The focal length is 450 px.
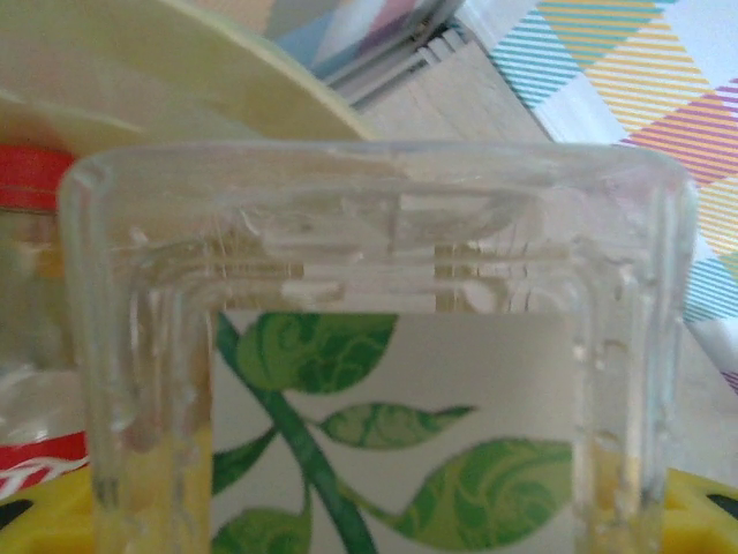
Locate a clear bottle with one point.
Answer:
(381,289)

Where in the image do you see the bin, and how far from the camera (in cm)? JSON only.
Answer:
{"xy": [196, 64], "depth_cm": 10.6}

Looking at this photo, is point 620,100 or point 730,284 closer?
point 620,100

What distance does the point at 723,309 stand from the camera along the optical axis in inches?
21.71

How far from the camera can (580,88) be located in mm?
504

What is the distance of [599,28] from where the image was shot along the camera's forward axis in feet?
1.493

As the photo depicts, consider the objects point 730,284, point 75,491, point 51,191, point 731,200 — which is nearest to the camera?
point 75,491

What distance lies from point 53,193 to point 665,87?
1.739 ft

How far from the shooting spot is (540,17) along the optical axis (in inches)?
19.16

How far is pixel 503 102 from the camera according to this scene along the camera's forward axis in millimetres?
545

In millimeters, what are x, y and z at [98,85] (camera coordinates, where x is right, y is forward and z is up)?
(-69, 117, 50)

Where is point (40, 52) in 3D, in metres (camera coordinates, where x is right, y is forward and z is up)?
(-0.077, 0.108, 0.054)

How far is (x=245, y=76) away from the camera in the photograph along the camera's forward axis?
10.5 cm

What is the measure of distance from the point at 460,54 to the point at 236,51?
505mm

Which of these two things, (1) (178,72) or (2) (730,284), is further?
(2) (730,284)

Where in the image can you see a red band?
[29, 179]

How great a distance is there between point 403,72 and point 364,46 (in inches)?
2.10

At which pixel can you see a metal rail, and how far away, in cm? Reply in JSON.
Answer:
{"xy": [404, 58], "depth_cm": 52.2}

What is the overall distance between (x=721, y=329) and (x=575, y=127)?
0.319 m

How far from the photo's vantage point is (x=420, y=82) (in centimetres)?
50.1

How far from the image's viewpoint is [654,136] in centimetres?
48.3
